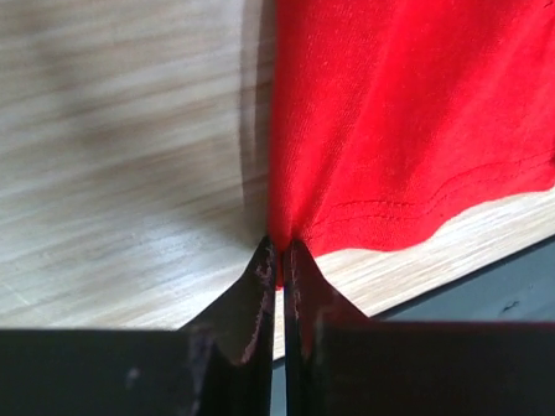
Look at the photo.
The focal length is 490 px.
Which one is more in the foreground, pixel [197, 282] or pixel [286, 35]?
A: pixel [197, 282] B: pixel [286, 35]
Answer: B
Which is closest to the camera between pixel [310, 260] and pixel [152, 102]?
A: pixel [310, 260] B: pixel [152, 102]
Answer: B
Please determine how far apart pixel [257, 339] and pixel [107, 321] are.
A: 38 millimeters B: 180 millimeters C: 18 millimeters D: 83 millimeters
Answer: D
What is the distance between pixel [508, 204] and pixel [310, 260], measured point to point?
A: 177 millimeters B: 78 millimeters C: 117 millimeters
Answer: C
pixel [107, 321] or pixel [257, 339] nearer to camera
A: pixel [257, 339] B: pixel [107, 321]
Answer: A
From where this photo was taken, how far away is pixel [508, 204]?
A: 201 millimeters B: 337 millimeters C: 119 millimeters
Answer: A
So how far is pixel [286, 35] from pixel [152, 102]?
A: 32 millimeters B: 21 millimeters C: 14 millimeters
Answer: A
